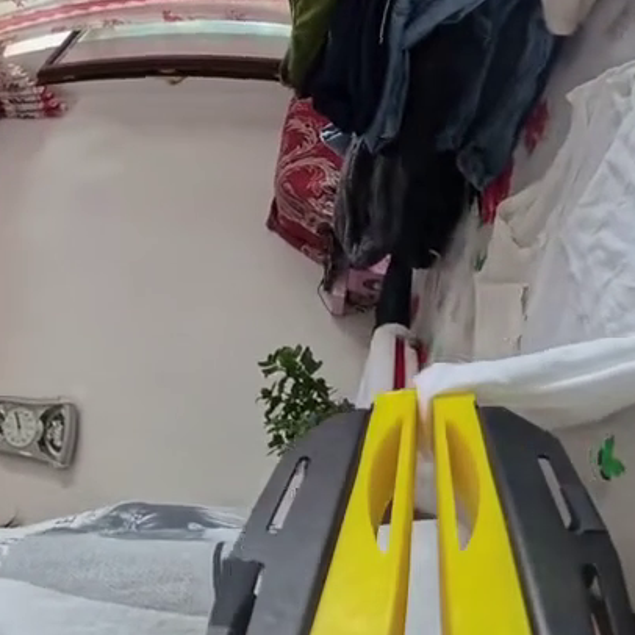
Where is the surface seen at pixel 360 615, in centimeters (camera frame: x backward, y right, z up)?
(-5.8, 0.5, -4.6)

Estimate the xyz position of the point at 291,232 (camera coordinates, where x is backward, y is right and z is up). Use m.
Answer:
(-1.818, -0.109, 0.347)

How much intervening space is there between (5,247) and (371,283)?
1.756 metres

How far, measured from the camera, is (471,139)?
0.722m

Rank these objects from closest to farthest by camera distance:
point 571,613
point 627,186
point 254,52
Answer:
point 571,613, point 627,186, point 254,52

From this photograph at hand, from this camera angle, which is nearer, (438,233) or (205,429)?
(438,233)

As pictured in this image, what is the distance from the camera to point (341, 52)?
1.917 ft

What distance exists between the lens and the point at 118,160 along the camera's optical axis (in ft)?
6.566

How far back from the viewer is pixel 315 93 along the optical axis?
2.154ft

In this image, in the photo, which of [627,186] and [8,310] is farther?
[8,310]

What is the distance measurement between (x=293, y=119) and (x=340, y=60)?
41.94 inches

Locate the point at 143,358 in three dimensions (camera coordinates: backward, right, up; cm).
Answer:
(-177.2, -72.3, -15.1)

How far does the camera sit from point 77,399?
172.2cm

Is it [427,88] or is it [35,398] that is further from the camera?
[35,398]

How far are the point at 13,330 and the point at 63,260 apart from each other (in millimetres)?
385

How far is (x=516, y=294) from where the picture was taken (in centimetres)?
58.3

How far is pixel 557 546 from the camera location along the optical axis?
0.201 ft

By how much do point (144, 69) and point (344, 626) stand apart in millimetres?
2028

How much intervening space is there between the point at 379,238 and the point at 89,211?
61.46 inches

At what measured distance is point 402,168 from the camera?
2.700 ft

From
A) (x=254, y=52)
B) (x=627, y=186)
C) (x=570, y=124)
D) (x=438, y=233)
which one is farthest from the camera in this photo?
(x=254, y=52)

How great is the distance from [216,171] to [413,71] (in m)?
1.539

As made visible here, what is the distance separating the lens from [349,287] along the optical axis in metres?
1.595
